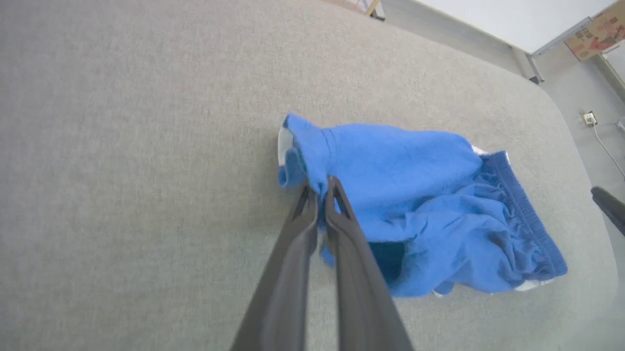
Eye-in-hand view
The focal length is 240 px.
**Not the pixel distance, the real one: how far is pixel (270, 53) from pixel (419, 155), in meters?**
0.175 m

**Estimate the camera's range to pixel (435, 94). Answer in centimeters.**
31.8 cm

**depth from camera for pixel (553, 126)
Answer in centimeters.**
46.4 cm

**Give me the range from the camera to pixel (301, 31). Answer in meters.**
0.261 m

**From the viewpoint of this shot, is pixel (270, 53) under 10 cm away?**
No

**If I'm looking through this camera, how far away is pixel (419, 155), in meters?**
0.225 m

